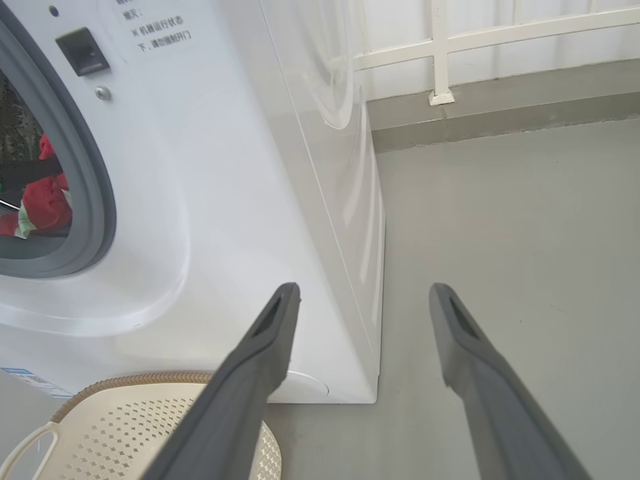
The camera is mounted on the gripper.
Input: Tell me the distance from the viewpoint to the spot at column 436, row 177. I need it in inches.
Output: Approximately 34.2 in
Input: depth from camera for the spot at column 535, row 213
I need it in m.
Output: Approximately 0.660 m
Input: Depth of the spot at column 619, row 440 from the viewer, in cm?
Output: Approximately 32.9 cm
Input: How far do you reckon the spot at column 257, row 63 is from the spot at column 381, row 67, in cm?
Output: Approximately 106.8 cm
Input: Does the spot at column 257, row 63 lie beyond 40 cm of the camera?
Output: Nope
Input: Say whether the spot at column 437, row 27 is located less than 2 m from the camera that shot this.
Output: Yep
